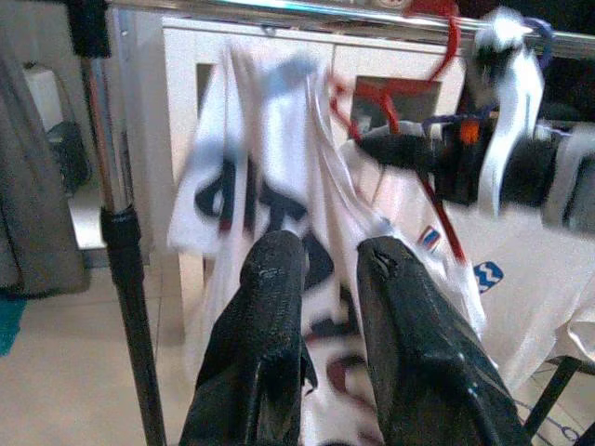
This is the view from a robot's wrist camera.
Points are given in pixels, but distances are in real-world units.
Input: How much distance lies between the spot at (489, 149) and the spot at (506, 366), point to point? Tell me briefly.
Output: About 414 mm.
Input: Which lies at the greater depth: the spot at (365, 150) or the spot at (179, 32)? Answer in a sentence.
Output: The spot at (179, 32) is deeper.
Input: For this photo, is the spot at (489, 149) or the spot at (183, 229) closer to the camera? Answer in a sentence.
Output: The spot at (489, 149) is nearer the lens.
Input: Estimate the distance between the camera and the spot at (506, 366). Tell me briefly.
Output: Depth: 515 mm.
